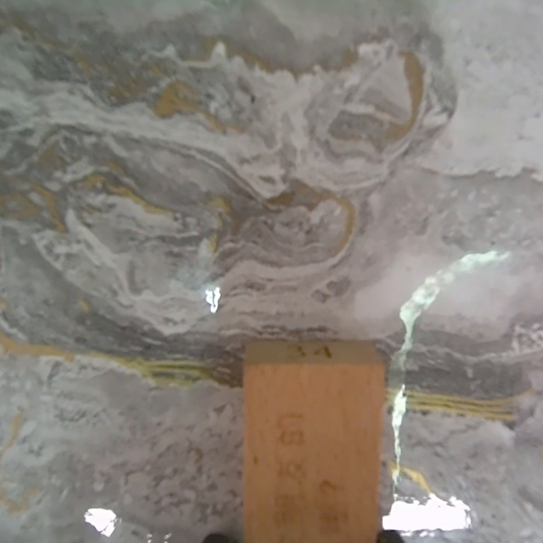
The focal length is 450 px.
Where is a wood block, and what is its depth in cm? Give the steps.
Location: (314, 386)
Edge pixels: (244, 523), (379, 523)
Span in the image = 379 - 244 = 135 px
Real span ~ 2.4 cm
Depth = focal length * real span / span in the image = 450 * 2.4 / 135 = 8.0 cm
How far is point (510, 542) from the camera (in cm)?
10.1
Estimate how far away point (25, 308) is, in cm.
8.6
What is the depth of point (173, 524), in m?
0.10
